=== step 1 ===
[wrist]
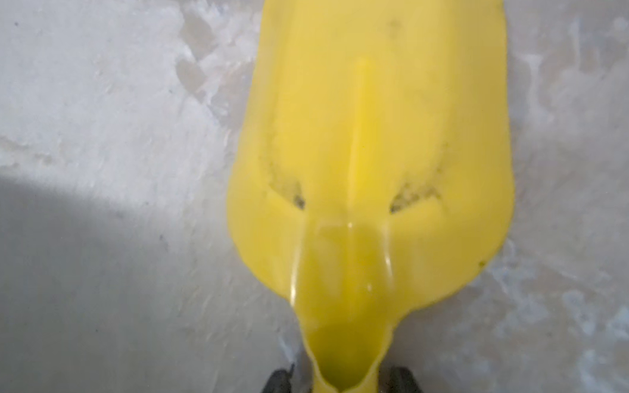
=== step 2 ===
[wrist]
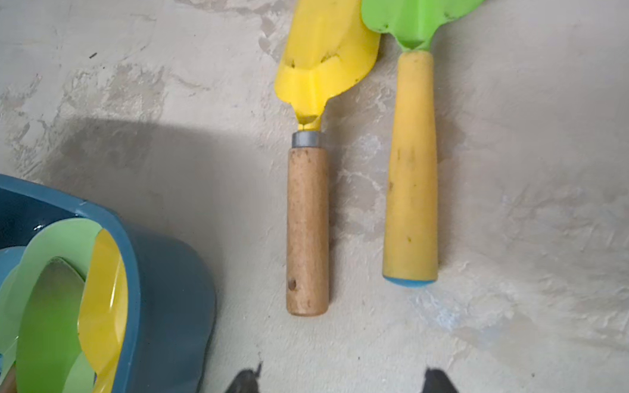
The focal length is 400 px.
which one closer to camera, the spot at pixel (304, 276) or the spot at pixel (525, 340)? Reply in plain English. Comparing how far the spot at pixel (304, 276) and the spot at pixel (525, 340) are from the camera, the nearer is the spot at pixel (525, 340).
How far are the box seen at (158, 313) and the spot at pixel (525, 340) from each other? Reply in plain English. The direct distance between the box seen at (158, 313) and the spot at pixel (525, 340) works out to 16.5 cm.
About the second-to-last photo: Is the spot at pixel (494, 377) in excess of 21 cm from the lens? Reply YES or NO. NO
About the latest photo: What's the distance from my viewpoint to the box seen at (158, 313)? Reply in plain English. From the lens, the box seen at (158, 313) is about 19.5 cm away.
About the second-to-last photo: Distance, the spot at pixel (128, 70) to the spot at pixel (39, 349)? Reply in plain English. A straight line from the spot at pixel (128, 70) to the spot at pixel (39, 349) would be 8.2 cm long.
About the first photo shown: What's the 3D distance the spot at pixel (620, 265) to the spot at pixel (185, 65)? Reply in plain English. distance from the spot at pixel (620, 265) to the spot at pixel (185, 65) is roughly 12.6 cm
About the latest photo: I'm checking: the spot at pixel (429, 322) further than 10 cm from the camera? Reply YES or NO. YES
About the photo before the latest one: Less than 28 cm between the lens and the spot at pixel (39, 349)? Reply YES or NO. YES
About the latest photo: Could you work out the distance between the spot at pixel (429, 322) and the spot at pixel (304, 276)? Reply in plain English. As the crow flies, the spot at pixel (429, 322) to the spot at pixel (304, 276) is 6.3 cm.
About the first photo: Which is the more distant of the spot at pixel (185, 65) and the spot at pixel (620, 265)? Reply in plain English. Looking at the spot at pixel (185, 65) and the spot at pixel (620, 265), the one further back is the spot at pixel (185, 65).
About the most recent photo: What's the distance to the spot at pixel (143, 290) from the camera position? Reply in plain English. The spot at pixel (143, 290) lies at roughly 18.6 cm from the camera.
